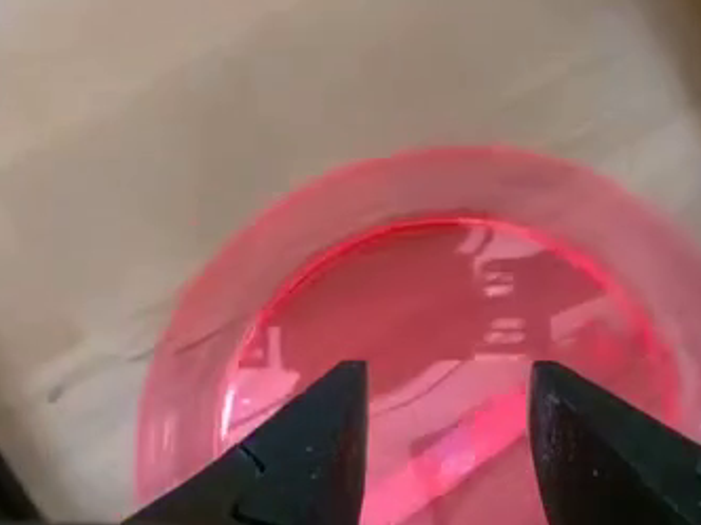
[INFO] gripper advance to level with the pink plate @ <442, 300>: 0.070 meters
